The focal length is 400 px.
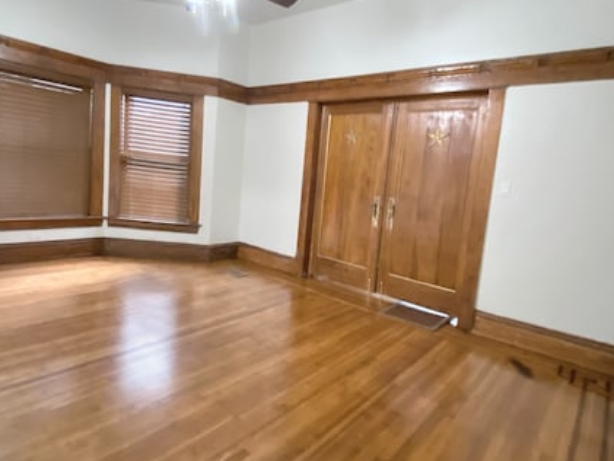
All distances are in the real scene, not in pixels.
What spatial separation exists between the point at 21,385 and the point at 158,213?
3.01 m

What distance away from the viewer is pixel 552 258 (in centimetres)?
306

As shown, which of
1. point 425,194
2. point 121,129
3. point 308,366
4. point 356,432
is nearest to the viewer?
point 356,432

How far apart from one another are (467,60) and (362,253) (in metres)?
2.07

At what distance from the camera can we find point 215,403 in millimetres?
2163

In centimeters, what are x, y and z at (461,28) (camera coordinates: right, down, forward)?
(133, -176, 342)

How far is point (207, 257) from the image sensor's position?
16.3 feet

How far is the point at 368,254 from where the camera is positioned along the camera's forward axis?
13.9ft

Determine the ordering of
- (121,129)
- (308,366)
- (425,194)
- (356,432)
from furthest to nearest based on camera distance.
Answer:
1. (121,129)
2. (425,194)
3. (308,366)
4. (356,432)

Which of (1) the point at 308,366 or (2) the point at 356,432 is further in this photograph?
(1) the point at 308,366

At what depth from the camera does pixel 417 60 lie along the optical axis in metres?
3.68

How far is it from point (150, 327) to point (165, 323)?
0.41ft

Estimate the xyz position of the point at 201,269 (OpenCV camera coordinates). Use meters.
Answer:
(-1.25, 0.44, 4.69)

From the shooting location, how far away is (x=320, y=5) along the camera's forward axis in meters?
4.24

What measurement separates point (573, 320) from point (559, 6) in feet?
7.67

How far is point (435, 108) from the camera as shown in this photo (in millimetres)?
3671

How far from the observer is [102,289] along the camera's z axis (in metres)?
3.70

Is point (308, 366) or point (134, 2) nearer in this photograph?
point (308, 366)

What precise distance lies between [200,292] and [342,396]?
200 cm

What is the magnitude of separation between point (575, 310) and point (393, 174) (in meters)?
1.87

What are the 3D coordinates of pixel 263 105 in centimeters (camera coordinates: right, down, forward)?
(-56, -158, 495)

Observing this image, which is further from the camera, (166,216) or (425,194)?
(166,216)

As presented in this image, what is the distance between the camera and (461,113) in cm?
353
